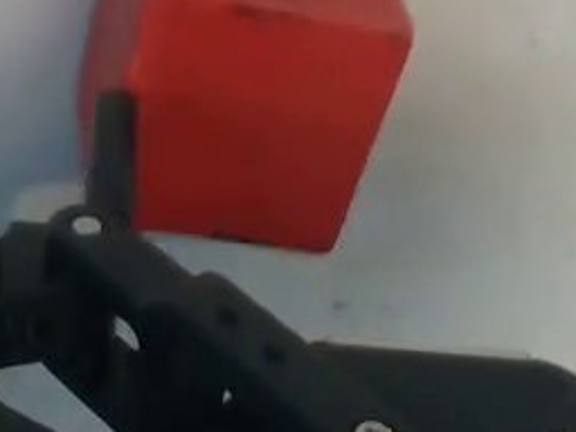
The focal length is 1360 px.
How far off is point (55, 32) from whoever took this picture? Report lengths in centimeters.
About 28.3cm from the camera.
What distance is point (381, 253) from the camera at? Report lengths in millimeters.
331mm or so.
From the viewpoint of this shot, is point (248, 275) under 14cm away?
no
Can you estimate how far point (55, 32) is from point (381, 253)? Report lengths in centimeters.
That's roughly 9.7cm.
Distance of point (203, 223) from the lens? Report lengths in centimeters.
Depth: 25.6cm.
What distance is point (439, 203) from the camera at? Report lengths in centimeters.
Approximately 32.5cm.
